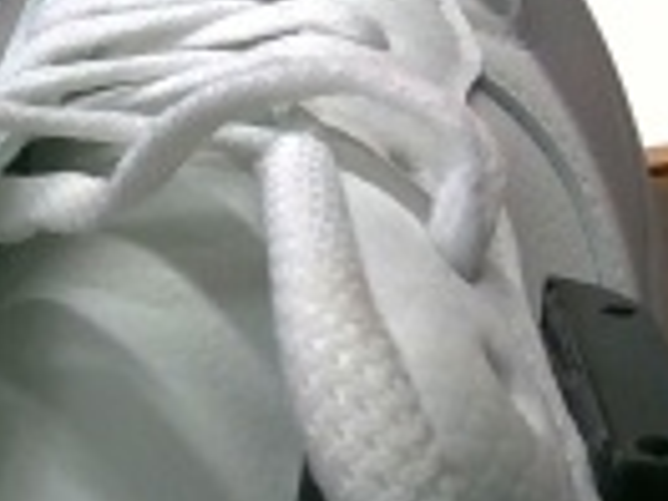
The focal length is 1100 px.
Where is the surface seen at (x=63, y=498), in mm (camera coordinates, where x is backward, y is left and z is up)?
(-101, 25, -23)

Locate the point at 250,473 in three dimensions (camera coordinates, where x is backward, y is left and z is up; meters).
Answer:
(-0.100, 0.008, -0.020)

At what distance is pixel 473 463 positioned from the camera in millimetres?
74

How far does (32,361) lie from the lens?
4.50 inches

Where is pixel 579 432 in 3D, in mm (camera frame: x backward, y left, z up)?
(-85, -19, -14)

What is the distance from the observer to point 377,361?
0.07 m

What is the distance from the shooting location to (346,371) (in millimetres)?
73

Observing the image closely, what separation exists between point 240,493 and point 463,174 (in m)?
0.04

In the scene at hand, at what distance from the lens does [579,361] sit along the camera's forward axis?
9.2cm

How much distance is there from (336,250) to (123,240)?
43 millimetres

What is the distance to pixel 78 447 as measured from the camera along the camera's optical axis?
0.10 meters

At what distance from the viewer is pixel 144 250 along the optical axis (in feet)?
0.39

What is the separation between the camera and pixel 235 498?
9.9 cm

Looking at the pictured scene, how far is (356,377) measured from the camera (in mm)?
73
